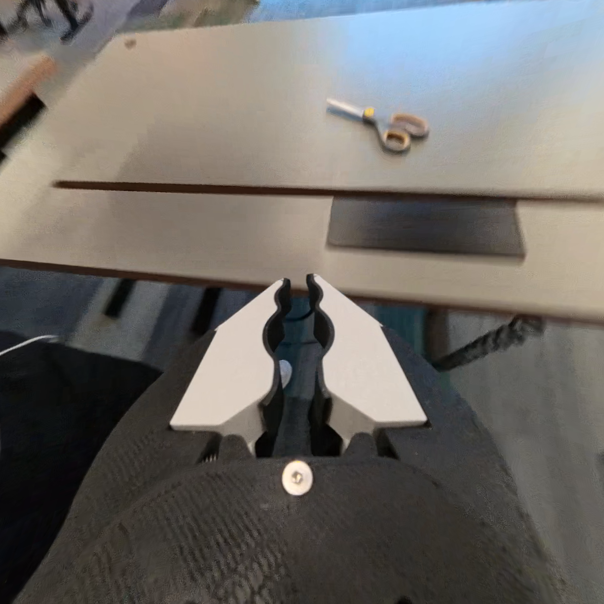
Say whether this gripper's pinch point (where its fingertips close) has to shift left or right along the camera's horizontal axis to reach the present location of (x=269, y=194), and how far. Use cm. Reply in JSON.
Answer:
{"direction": "left", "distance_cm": 5.2}

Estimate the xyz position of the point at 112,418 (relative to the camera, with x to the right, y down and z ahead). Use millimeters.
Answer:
(-262, 162, 350)

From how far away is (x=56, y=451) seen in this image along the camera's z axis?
10.93 inches

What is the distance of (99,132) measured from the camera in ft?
1.767

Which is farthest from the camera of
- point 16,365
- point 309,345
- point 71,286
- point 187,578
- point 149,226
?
point 71,286

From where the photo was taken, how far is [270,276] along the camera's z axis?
1.157 ft

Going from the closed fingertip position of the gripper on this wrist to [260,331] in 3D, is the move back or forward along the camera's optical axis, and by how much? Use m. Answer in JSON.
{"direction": "back", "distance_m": 0.059}

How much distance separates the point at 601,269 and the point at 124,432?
1.566 feet

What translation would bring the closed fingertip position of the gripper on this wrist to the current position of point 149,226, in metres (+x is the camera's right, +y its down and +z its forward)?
(-0.247, -0.109, 0.260)

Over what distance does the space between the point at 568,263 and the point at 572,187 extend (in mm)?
131

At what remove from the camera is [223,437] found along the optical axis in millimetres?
62

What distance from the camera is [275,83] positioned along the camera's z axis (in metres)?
0.541

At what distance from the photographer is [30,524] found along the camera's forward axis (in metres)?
0.242

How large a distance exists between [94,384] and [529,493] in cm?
124.9

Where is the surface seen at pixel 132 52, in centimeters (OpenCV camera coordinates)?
(-45.2, -66.4, 67.5)

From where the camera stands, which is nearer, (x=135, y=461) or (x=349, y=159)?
(x=135, y=461)

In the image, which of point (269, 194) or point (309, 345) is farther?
point (309, 345)

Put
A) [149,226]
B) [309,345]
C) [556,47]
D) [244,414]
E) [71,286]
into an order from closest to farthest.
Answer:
[244,414]
[149,226]
[556,47]
[309,345]
[71,286]

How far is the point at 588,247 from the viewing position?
318mm

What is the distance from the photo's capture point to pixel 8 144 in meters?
0.773

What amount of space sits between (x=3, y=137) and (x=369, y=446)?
1.259 metres

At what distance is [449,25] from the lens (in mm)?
558

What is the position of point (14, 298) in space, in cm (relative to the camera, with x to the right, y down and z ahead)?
(-155.3, -2.1, 137.1)

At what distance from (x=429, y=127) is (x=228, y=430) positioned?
552 mm

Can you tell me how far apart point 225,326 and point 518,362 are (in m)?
1.268

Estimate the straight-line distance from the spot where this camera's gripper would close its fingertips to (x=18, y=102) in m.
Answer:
1.194
